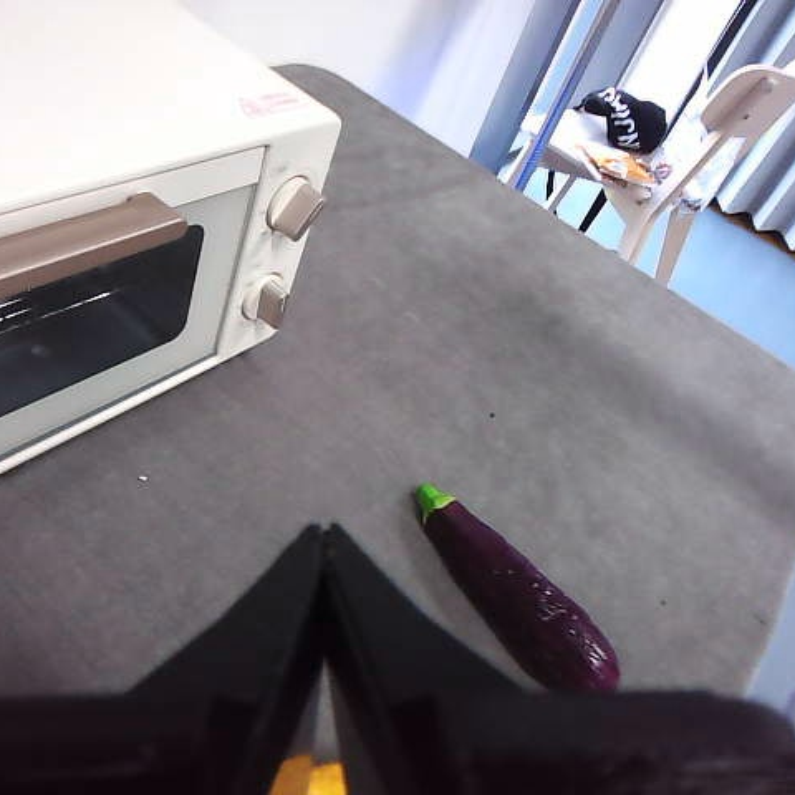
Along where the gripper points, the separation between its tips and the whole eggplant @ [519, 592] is 283 millimetres.
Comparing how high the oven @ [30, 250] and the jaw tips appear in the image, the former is higher.
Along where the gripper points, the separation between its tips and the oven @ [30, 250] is 205 millimetres.
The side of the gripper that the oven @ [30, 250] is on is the left.
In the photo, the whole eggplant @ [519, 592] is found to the right of the gripper.
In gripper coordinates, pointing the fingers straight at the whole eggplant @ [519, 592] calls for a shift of 119 millimetres right and 200 millimetres down.
